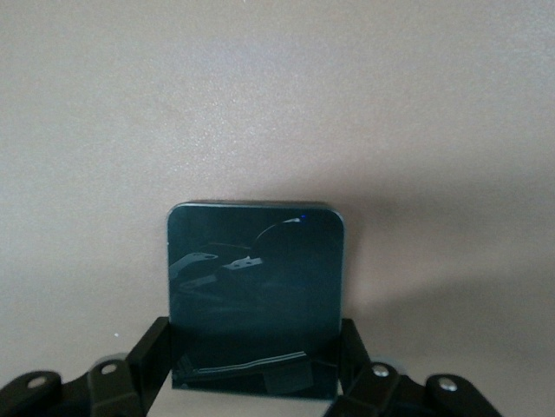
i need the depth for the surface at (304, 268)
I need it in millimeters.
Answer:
132 millimeters
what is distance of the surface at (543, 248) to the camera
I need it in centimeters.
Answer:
13.4 centimeters
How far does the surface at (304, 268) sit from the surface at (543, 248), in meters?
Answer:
0.097 meters
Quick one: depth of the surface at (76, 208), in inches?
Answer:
6.1 inches
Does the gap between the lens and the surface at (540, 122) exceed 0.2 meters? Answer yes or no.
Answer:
No
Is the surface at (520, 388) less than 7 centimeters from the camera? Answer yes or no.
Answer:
No
